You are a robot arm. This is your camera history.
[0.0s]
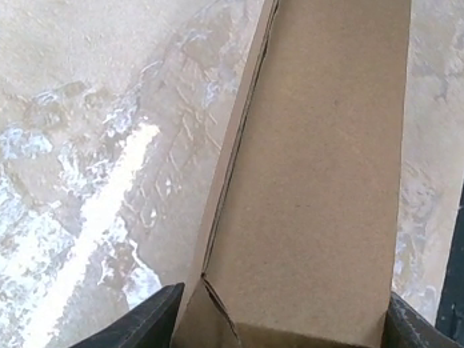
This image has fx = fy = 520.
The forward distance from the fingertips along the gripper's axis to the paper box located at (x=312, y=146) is 1.3 inches.
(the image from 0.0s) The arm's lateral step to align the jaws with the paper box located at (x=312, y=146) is 0.4 inches right.
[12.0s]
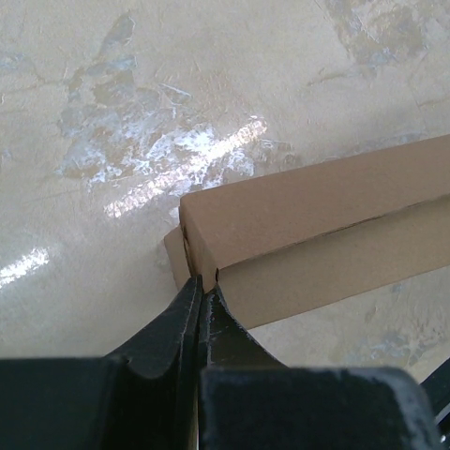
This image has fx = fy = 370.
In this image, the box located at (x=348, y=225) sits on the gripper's right.
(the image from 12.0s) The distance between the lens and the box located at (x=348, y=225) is 5.4 inches.
